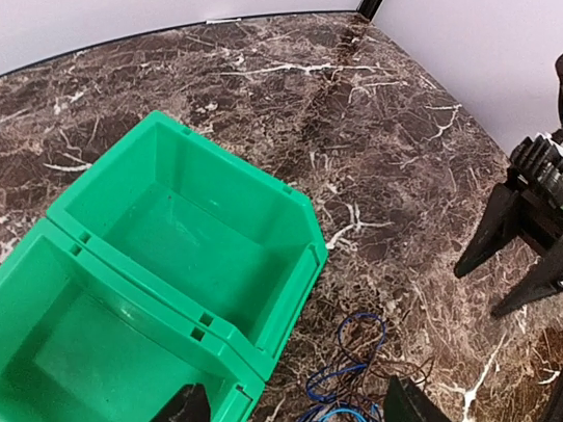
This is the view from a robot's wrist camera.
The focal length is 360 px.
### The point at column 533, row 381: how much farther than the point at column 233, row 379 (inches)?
4.3

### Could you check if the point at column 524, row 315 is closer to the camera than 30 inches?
yes

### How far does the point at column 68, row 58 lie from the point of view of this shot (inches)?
14.5

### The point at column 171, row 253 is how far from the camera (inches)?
11.3

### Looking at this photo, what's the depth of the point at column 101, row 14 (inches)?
15.2

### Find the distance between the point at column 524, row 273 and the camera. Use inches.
16.0

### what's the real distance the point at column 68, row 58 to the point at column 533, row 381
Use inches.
27.5

